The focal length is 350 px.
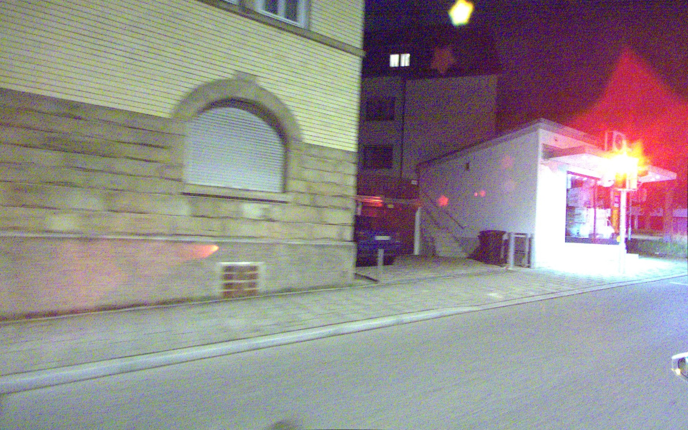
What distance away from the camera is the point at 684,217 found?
50.4m

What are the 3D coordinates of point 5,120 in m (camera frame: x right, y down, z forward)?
(-4.39, -1.20, 4.54)

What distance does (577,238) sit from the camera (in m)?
11.9

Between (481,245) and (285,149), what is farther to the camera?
(481,245)

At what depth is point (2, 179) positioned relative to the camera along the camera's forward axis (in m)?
4.54

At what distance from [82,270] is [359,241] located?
606 cm

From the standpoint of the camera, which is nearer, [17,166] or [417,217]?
[17,166]

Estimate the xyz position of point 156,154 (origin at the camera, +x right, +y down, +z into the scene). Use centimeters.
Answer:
(-291, -92, 539)

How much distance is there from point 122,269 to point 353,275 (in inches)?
176

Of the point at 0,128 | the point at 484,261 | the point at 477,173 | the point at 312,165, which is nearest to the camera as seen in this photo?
the point at 0,128

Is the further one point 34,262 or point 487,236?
point 487,236

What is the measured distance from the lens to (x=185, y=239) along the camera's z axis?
558 cm

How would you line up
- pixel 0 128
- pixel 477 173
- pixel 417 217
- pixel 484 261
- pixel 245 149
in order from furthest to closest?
pixel 417 217
pixel 477 173
pixel 484 261
pixel 245 149
pixel 0 128

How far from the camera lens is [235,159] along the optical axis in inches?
246

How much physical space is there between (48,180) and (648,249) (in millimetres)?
21096

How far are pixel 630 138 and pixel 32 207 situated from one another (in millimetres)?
20792

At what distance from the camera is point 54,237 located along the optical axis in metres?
4.77

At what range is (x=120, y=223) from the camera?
17.1 feet

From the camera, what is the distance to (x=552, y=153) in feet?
34.1

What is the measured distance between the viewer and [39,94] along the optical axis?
186 inches

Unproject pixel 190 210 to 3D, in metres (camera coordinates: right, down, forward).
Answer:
(-2.50, -0.12, 5.68)

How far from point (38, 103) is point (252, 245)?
3451mm

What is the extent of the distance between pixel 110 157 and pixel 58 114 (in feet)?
2.60
